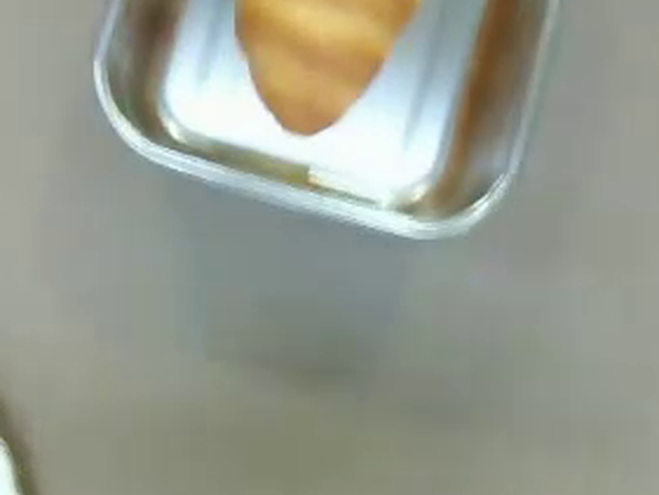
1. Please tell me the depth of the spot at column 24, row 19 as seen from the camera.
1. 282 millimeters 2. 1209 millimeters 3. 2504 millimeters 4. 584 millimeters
1
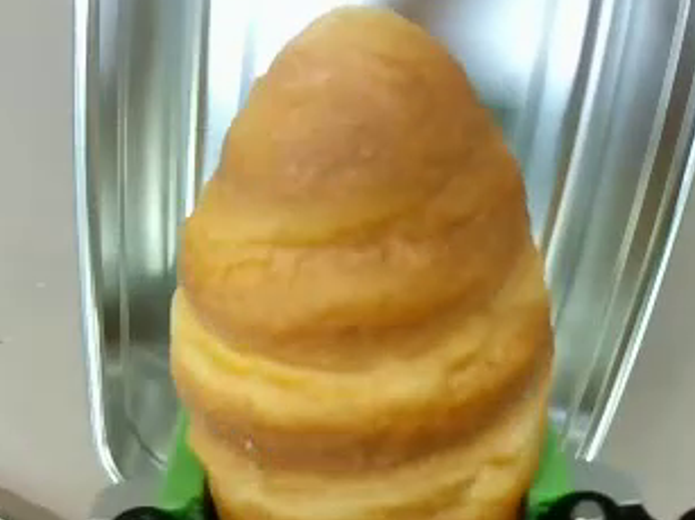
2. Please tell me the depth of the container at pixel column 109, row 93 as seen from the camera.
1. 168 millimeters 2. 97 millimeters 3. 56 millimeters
1
